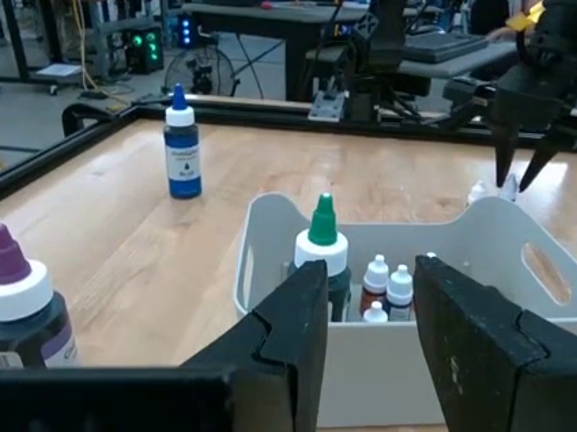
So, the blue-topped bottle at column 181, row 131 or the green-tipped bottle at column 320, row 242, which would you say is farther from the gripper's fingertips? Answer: The blue-topped bottle.
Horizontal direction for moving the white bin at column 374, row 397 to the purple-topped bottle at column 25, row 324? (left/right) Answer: Left.
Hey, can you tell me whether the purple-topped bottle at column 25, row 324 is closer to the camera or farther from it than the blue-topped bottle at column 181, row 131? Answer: Closer.
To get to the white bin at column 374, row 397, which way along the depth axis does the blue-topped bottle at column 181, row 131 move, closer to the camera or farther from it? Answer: Closer.
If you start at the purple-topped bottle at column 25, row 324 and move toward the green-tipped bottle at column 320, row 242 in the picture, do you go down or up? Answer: Up.
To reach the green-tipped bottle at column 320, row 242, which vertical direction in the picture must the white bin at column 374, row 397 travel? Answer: Up.
